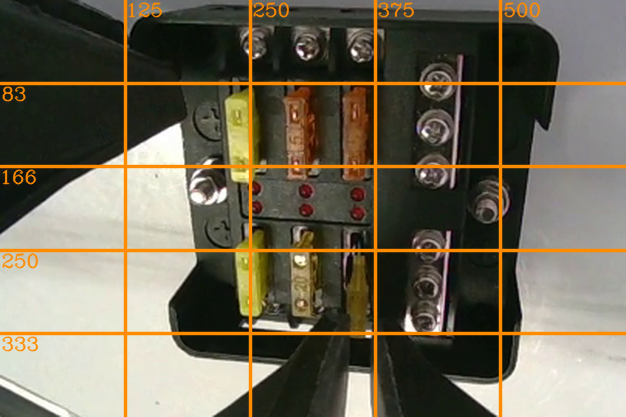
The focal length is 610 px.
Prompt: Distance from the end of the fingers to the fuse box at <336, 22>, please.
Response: Approximately 7.0 centimeters.

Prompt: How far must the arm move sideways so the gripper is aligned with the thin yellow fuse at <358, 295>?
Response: Something like 0.3 centimeters to the right.

